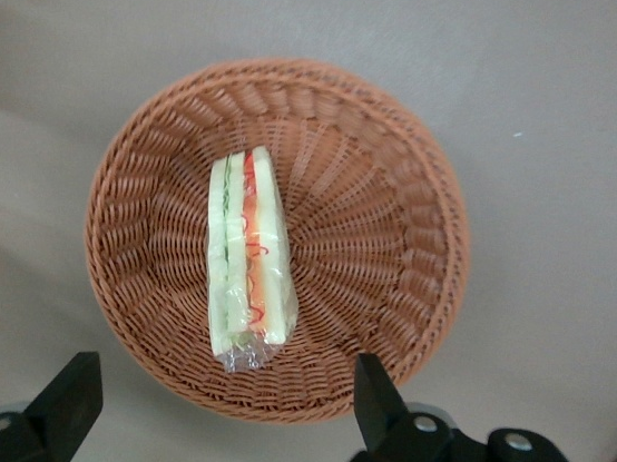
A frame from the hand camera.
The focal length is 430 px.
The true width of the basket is twenty-nine centimetres.
